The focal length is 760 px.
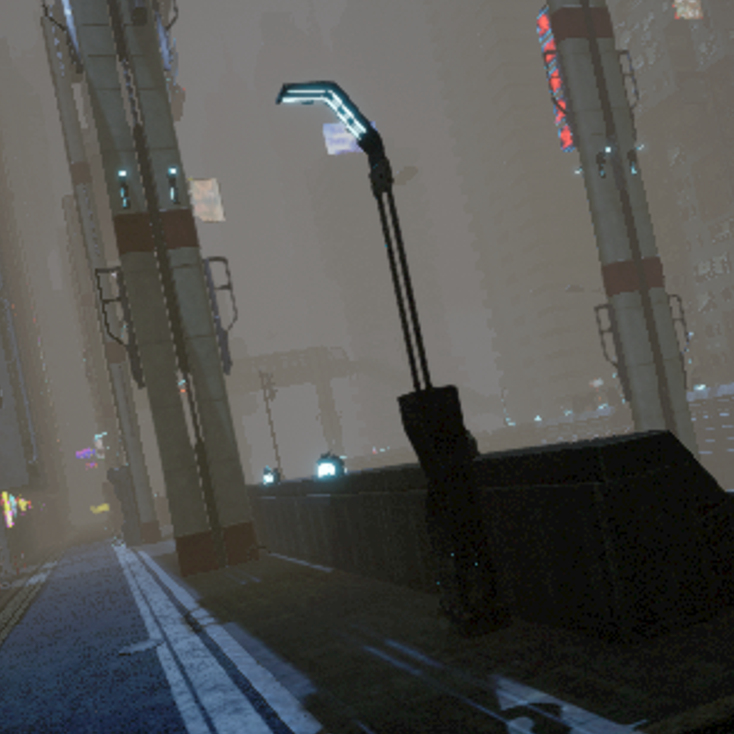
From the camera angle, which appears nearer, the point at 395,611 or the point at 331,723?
the point at 331,723

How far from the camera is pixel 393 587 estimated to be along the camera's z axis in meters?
12.8

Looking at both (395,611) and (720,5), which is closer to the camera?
(395,611)

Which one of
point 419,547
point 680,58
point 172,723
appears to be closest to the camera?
point 172,723

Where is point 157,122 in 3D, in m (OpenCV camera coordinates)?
(-5.94, -6.77, 22.22)

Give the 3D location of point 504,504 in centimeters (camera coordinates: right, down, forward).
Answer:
(166, 170, 908)

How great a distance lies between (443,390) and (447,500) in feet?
4.32

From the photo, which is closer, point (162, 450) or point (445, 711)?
point (445, 711)

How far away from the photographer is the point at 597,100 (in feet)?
90.8

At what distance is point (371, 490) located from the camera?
13759 millimetres

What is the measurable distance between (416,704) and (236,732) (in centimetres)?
176

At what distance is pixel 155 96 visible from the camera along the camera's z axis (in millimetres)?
22339

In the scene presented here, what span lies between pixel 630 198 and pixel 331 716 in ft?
80.1

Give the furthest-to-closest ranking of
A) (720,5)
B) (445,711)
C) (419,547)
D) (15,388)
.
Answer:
(720,5) → (15,388) → (419,547) → (445,711)

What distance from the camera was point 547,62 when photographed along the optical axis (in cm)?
2963

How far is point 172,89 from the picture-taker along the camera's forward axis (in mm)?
49895

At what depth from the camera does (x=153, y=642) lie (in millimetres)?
11895

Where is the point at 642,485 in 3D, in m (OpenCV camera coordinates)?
(2.77, 1.23, 7.62)

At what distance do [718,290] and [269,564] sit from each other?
69.2 m

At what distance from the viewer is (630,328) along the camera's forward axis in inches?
1045

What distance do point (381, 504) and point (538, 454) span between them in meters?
4.93

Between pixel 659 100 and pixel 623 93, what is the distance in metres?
54.8

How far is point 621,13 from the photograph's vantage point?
8142 cm
